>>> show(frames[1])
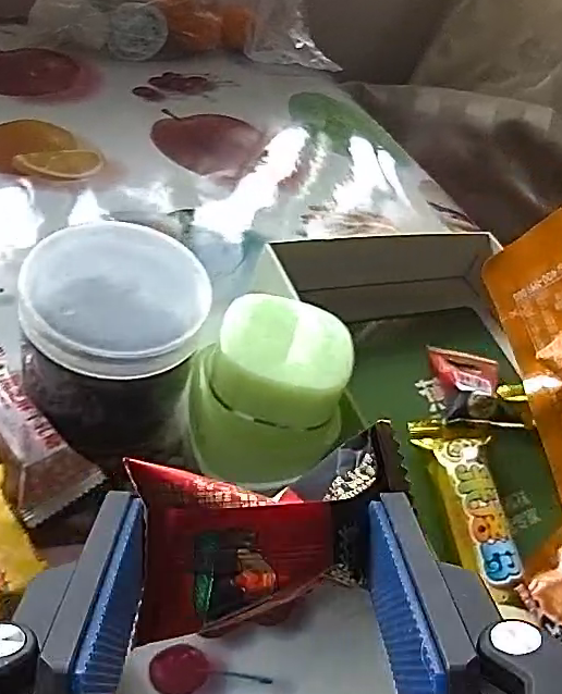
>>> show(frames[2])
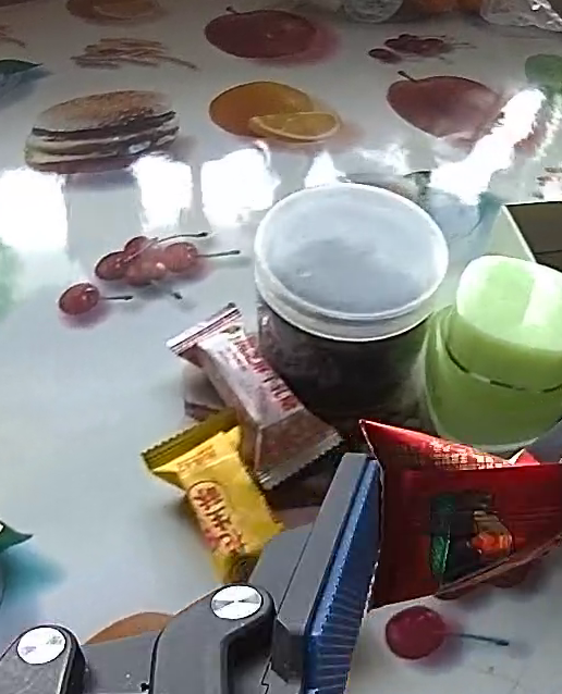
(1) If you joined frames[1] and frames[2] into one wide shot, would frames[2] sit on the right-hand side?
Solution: no
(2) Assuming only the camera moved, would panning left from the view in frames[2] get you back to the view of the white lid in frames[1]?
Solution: no
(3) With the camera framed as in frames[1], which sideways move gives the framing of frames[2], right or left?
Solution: left
